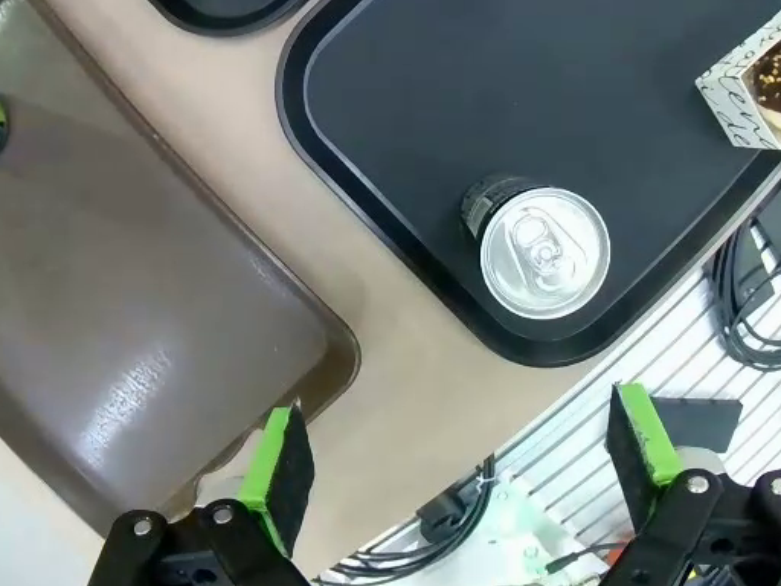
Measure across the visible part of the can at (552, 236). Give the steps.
Actual span ≈ 5.1 cm
Endpoints: (481, 262), (603, 219)
Apparent span = √((603 − 481)² + (262 − 219)²) = 129 px
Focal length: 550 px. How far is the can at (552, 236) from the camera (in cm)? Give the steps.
Distance from the camera = focal length × actual span ÷ apparent span = 550 × 5.1 ÷ 129 = 21.7 cm
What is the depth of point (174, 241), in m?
0.324
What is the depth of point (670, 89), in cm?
30.9
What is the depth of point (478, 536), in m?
0.509
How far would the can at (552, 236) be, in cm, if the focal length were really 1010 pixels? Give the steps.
Distance from the camera = focal length × actual span ÷ apparent span = 1010 × 5.1 ÷ 129 = 39.9 cm
